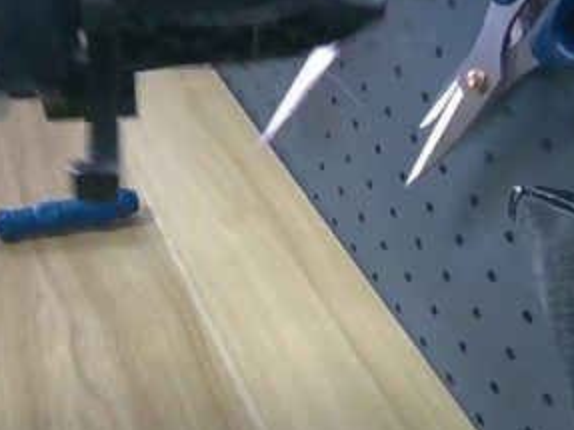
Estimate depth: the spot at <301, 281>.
Roughly 44.8 cm.
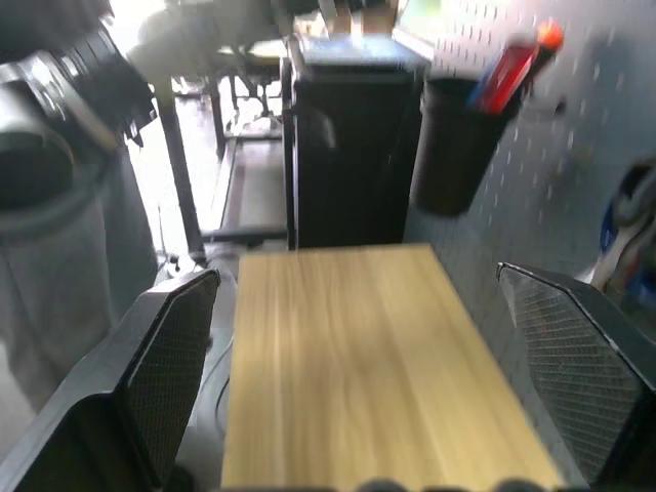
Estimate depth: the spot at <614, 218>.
Roughly 24.7 cm.
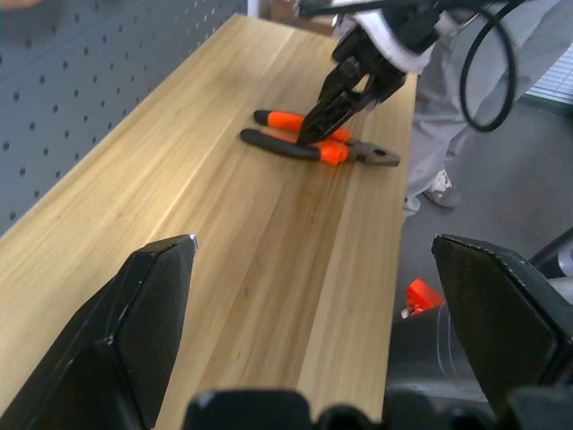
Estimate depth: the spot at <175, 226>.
Roughly 28.2 cm.
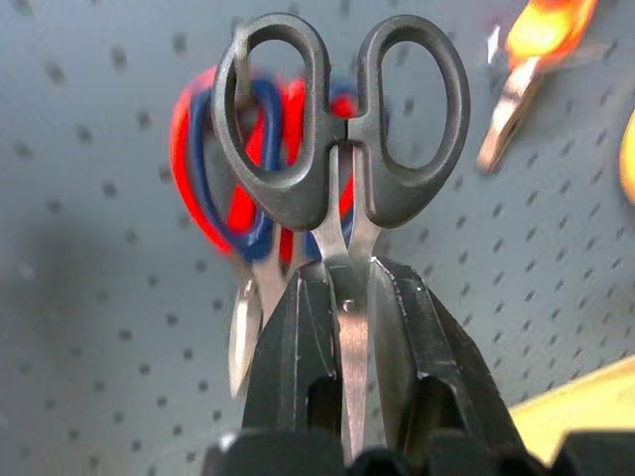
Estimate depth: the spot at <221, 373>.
Roughly 22.6 cm.
